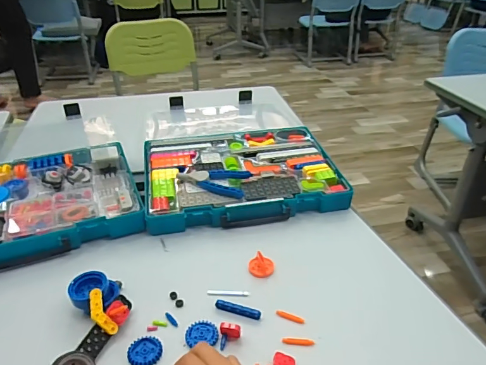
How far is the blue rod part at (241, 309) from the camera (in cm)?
51.8
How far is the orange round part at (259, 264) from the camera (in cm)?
58.0
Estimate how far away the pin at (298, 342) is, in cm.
48.0
